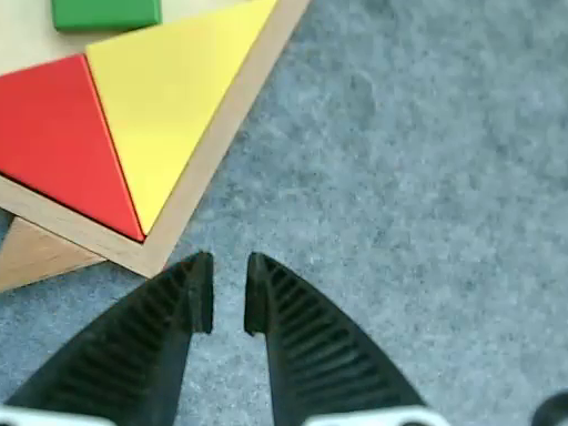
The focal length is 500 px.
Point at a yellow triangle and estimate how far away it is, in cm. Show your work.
Pixel: (163, 78)
Opposite edges: (89, 45), (213, 114)
Size in the image = √((213 − 89)² + (114 − 45)²) = 142 px
Real size ≈ 4.7 cm
Distance = focal length × real size ÷ size in the image = 500 × 4.7 ÷ 142 = 16.5 cm
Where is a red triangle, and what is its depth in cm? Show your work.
Pixel: (32, 123)
Opposite edges: (13, 178), (75, 55)
Size in the image = √((75 − 13)² + (178 − 55)²) = 138 px
Real size ≈ 4.6 cm
Distance = focal length × real size ÷ size in the image = 500 × 4.6 ÷ 138 = 16.7 cm
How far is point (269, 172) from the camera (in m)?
0.185
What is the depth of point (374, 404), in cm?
8.0
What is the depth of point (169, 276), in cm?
11.6
